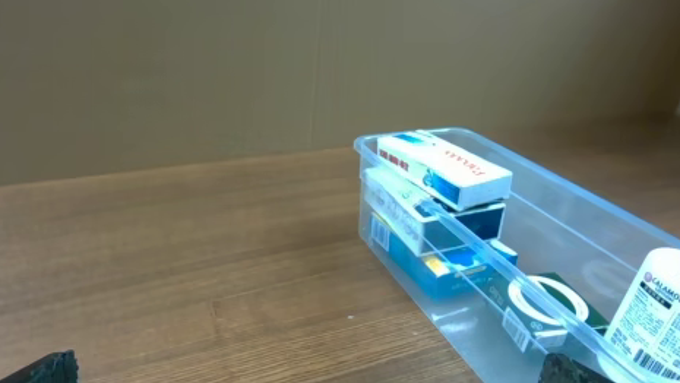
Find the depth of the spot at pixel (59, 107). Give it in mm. That's 514 mm.
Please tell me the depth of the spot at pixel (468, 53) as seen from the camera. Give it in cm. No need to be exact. Roughly 70 cm from the viewpoint.
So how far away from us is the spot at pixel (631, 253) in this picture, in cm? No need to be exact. Close to 35 cm.
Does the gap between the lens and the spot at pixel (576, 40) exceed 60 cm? Yes
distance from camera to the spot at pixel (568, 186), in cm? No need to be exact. The spot at pixel (568, 186) sits about 39 cm away.
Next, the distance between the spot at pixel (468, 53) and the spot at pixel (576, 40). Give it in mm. That's roughly 205 mm.
